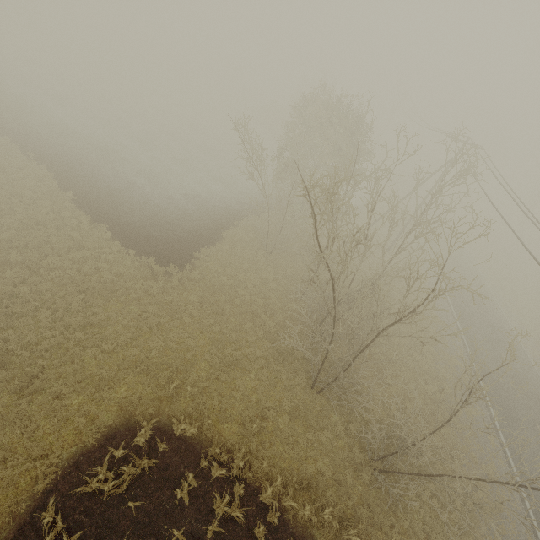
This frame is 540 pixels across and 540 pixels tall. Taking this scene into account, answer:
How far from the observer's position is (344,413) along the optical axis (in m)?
15.0

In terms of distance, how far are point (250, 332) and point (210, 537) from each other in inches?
346

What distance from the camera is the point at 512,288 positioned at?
3403cm

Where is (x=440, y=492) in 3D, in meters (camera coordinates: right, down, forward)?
(8.61, 11.26, 13.67)

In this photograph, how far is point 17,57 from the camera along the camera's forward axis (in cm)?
3362

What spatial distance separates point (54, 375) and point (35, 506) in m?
4.47

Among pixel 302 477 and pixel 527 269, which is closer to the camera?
pixel 302 477

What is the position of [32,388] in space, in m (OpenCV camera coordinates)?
(-9.53, 4.76, 10.84)

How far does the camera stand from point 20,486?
9.25 metres

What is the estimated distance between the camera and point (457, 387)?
18.8 metres

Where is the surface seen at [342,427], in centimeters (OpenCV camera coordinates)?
(377, 813, 1395)

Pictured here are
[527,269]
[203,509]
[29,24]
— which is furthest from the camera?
[29,24]

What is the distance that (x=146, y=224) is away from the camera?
20359 millimetres

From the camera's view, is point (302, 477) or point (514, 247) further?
point (514, 247)

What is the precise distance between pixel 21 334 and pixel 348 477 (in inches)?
650

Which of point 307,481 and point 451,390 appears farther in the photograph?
point 451,390

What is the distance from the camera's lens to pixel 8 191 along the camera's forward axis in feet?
57.4

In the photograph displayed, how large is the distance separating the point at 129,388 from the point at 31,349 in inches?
184

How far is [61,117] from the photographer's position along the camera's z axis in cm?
2706

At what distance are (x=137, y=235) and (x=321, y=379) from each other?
51.3 ft

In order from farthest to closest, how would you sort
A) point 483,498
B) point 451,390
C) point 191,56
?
point 191,56 > point 451,390 > point 483,498
